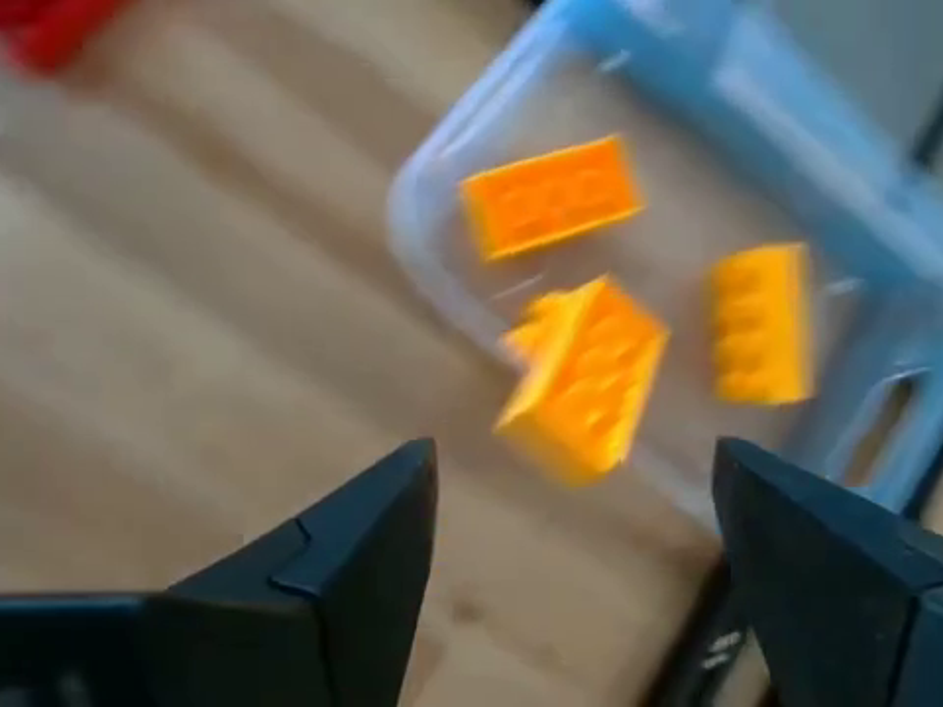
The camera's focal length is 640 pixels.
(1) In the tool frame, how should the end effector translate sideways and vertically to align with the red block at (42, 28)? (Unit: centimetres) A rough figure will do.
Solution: left: 18 cm / up: 9 cm
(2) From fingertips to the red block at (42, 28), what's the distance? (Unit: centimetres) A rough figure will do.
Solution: 25 cm
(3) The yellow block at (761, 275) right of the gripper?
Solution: yes
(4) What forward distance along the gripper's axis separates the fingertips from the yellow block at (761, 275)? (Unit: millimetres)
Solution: 169 mm
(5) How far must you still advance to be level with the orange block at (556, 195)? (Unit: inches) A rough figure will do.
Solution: 6 in
